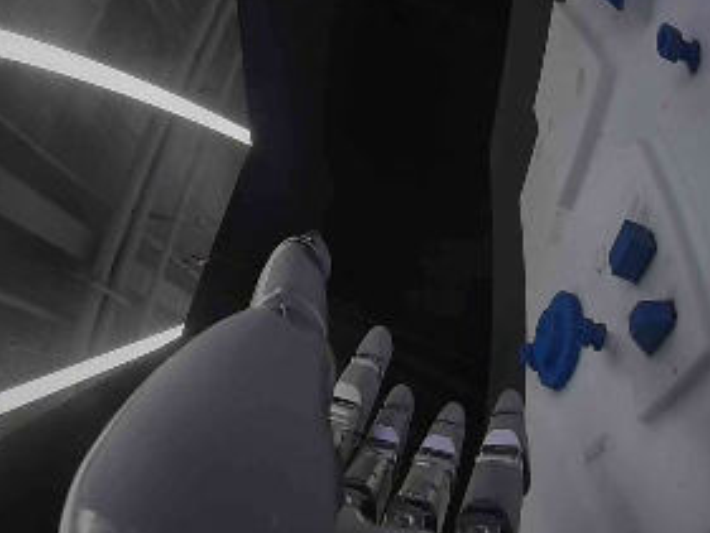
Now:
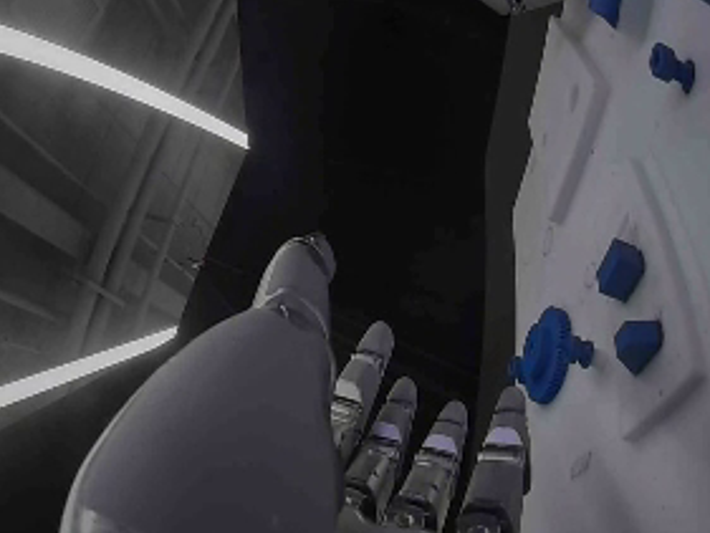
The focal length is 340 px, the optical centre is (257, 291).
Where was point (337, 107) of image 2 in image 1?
[339, 100]
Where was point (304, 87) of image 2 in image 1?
[306, 81]
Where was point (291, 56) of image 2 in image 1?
[292, 51]
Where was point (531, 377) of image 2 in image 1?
[544, 362]
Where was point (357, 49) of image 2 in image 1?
[358, 41]
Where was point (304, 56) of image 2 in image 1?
[305, 50]
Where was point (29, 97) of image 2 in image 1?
[30, 100]
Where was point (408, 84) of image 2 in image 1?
[410, 75]
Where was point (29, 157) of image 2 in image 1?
[31, 161]
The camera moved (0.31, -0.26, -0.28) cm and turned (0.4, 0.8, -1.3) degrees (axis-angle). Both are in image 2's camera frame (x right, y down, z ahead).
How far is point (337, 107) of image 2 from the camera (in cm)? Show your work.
Same point in image 1: (339, 100)
Lens distortion: too large to triangulate
Depth ≈ 143.1 cm
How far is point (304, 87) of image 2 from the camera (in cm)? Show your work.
Same point in image 1: (306, 81)
Lens distortion: too large to triangulate
Depth ≈ 147.8 cm
